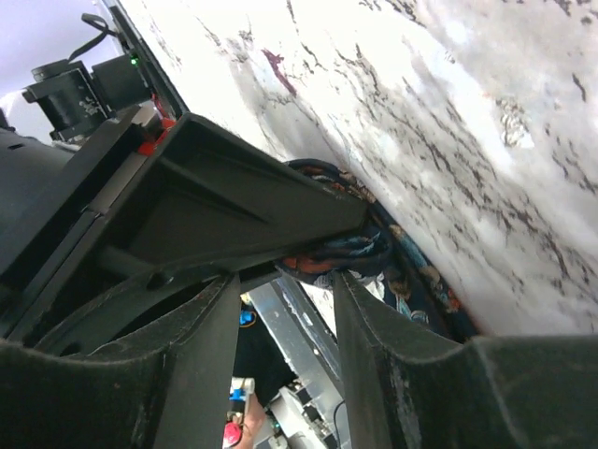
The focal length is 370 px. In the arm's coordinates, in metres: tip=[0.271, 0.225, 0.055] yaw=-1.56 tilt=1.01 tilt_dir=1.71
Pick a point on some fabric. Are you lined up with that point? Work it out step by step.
Fabric: at (380, 254)
Going straight down, the gripper lands at: (294, 270)
Error right in the picture ≈ 0.017 m
Error up in the picture ≈ 0.011 m
Picture right, in the arm's axes = (cos(yaw), sin(yaw)) = (cos(-1.56), sin(-1.56)) = (0.011, -1.000)
Picture up, in the arm's axes = (-sin(yaw), cos(yaw)) = (1.000, 0.011)
Move = error right * picture right + error up * picture up = 0.017 * (0.011, -1.000) + 0.011 * (1.000, 0.011) = (0.011, -0.017) m
Target = tip + move = (0.271, 0.225) + (0.011, -0.017) = (0.282, 0.208) m
Distance to move = sqrt(0.011^2 + (-0.017)^2) = 0.02025 m
Lined up (within 0.02 m)? 0.02025 >= 0.02, so no
